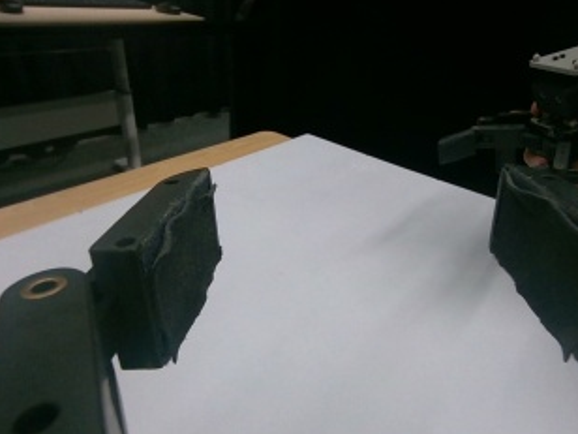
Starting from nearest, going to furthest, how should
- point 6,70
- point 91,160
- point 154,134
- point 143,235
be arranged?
point 143,235
point 6,70
point 91,160
point 154,134

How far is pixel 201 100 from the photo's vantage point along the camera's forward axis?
2.731m

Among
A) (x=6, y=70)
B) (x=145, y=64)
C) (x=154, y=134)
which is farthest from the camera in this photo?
(x=154, y=134)

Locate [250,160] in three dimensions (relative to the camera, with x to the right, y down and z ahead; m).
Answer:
(-0.056, -0.085, 0.624)

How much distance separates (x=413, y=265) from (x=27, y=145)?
2182 mm

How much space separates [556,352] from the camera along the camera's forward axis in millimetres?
321

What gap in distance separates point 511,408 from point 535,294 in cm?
24.6

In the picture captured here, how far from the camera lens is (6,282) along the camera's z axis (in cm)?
36.9

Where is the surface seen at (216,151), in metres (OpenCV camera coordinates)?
(-0.118, -0.109, 0.693)

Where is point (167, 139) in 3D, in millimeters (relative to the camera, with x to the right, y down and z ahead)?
(-699, -450, 2453)

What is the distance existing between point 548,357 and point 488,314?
58 millimetres

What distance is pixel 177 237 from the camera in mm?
89

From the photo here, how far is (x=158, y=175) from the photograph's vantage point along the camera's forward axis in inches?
23.71

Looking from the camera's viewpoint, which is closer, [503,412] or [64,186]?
[503,412]

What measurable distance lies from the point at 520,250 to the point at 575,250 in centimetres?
1.8

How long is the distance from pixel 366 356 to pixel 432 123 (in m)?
0.759

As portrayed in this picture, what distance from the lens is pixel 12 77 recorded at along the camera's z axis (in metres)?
1.752

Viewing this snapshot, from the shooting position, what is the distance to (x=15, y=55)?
1731mm

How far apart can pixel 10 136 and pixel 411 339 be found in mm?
1784

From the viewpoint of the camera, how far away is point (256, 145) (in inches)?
28.48

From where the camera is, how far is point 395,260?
424mm

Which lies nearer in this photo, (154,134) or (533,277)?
(533,277)

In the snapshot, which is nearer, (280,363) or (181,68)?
(280,363)
